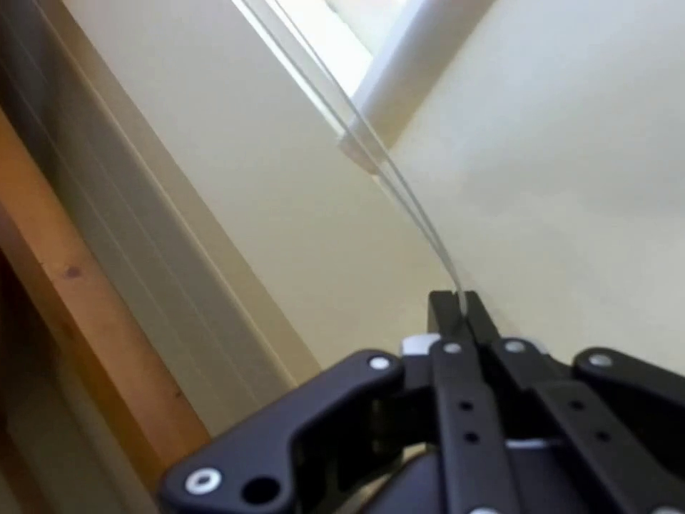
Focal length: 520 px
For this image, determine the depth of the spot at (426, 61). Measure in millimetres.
208 millimetres

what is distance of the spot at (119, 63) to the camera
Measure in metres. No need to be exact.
0.42 metres

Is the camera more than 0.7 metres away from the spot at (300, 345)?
no

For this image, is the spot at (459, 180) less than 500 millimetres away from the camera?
yes

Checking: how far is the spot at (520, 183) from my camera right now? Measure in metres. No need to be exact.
0.22 metres

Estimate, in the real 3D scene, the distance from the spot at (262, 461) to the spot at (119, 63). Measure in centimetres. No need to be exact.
41 centimetres

